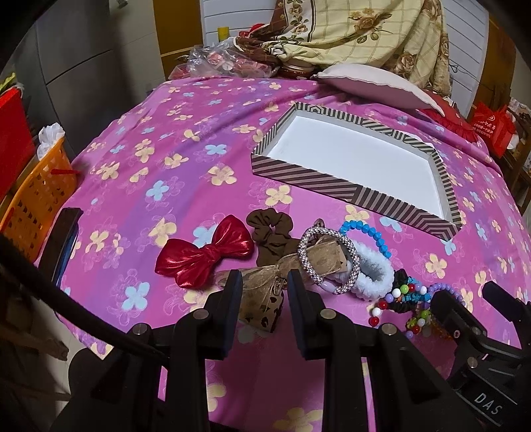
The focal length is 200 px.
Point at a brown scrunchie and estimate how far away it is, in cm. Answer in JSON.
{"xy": [270, 229], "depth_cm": 20.4}
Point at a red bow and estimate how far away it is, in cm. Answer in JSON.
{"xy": [204, 256], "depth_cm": 19.8}
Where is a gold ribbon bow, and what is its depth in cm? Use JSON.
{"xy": [265, 292], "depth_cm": 18.3}
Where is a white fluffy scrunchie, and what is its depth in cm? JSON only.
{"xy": [373, 275], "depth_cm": 16.3}
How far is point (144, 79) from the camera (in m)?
1.07
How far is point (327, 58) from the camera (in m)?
0.64
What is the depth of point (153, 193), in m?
0.28
